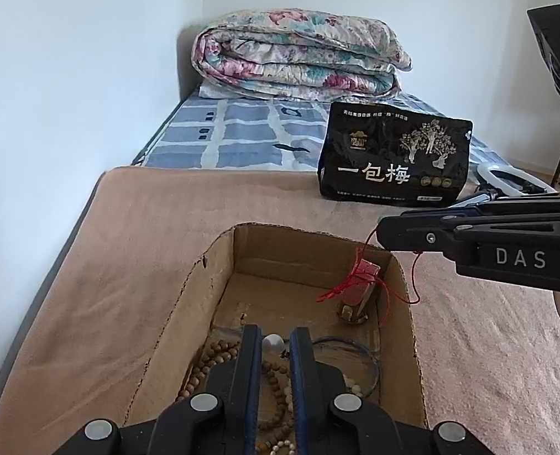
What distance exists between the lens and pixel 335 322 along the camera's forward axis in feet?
1.024

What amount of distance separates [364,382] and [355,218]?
0.886 feet

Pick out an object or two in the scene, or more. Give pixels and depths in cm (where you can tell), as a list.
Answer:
- black snack bag (396, 161): 48.7 cm
- folded floral quilt (299, 53): 102.7 cm
- small white pearl (273, 342): 27.7 cm
- brown bead strand (216, 360)
- shallow cardboard box (407, 344): 23.6 cm

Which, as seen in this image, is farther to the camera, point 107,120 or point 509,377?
point 107,120

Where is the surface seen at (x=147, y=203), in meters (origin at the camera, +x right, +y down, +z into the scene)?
(-0.188, -0.036, 0.463)

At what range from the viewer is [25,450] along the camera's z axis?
0.166m

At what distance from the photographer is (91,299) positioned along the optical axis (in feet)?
1.017

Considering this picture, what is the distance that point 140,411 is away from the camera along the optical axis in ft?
0.570

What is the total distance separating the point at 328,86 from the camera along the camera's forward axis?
1.095m

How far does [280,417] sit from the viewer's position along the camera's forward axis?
22.5 cm

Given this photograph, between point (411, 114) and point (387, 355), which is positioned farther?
point (411, 114)

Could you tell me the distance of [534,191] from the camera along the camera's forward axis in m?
0.643

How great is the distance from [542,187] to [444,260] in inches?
20.64

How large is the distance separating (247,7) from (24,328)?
1514mm

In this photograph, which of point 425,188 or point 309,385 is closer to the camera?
point 309,385

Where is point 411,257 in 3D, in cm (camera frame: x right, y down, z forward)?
(16.8, 3.7, 41.3)

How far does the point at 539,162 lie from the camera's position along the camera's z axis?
1.825m

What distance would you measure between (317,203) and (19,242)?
0.402 metres
